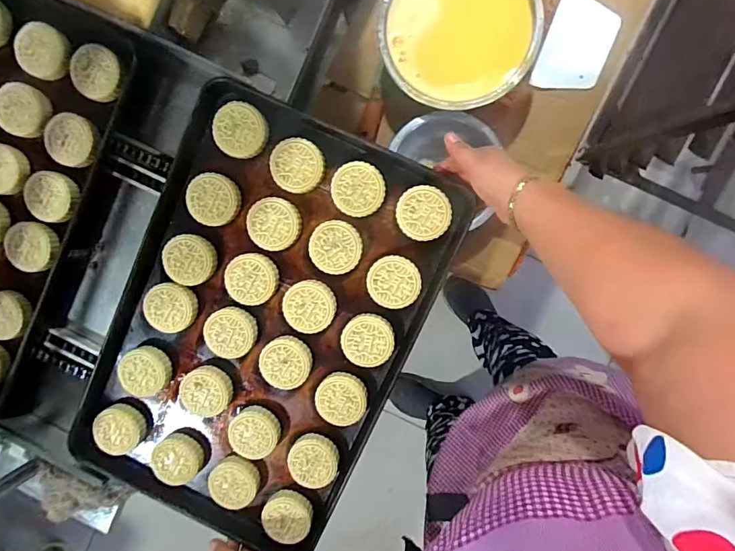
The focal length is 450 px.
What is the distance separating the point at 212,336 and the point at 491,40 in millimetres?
598

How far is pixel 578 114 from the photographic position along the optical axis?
71.9 cm

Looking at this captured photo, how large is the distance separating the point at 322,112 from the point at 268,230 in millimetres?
283

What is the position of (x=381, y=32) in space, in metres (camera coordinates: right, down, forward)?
(0.021, -0.358, 0.651)

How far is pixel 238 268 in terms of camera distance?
24.46 inches

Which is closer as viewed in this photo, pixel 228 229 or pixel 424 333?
pixel 228 229

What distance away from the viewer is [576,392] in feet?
1.869

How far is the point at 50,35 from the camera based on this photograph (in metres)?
0.633

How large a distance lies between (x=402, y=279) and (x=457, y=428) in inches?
11.21

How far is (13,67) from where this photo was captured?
0.628 m

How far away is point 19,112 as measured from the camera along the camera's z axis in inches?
25.11

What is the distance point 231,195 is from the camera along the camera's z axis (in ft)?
2.023

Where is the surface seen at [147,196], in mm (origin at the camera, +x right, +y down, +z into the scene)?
(-327, -117, 664)

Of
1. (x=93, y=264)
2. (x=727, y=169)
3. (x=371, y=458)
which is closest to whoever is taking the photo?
(x=93, y=264)

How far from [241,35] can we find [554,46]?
48.8cm

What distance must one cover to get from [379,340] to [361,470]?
0.819m

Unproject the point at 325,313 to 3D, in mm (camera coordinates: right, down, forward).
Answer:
(-58, 53, 619)

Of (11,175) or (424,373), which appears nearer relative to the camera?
(11,175)

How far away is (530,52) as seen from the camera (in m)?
0.632

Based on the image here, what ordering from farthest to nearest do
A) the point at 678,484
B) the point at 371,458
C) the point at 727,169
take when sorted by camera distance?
the point at 371,458, the point at 727,169, the point at 678,484

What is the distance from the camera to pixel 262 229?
1.995ft

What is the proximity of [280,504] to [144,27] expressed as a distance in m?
0.680
